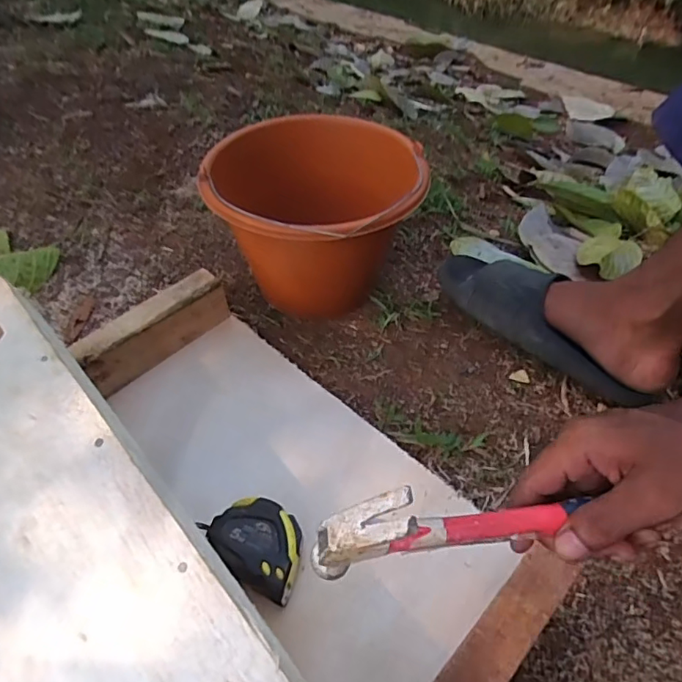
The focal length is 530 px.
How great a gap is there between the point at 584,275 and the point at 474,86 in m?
1.778

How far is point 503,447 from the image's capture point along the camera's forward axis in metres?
0.540

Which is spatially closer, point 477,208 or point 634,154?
point 477,208

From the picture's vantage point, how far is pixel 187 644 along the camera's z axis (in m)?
0.312

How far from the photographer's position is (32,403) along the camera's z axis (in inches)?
16.26

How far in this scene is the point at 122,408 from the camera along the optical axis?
0.562 meters

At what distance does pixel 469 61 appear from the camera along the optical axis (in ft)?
7.814

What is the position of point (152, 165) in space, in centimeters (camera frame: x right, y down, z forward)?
(-34.2, -31.9, 95.2)

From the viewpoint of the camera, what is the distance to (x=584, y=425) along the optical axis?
30.0cm

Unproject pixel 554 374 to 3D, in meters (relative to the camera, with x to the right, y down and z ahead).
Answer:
(0.241, 0.038, 0.596)

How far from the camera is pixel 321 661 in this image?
40.7 centimetres

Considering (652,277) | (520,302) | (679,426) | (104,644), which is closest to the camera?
(679,426)

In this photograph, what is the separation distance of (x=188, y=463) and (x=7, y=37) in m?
1.525

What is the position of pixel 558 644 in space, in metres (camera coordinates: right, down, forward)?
(0.171, 0.239, 0.417)

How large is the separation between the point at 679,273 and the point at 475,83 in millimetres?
2013

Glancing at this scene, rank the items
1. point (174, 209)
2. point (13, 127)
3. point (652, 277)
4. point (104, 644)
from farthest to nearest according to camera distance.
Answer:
point (13, 127) → point (174, 209) → point (652, 277) → point (104, 644)

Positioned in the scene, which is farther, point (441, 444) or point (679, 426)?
point (441, 444)

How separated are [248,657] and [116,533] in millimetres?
120

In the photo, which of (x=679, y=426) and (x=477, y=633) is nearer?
(x=679, y=426)

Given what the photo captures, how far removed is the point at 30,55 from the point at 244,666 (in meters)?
1.616

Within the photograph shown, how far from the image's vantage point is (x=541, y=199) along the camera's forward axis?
1.018 meters

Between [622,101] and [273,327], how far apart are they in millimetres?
2075

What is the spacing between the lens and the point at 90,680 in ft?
0.996
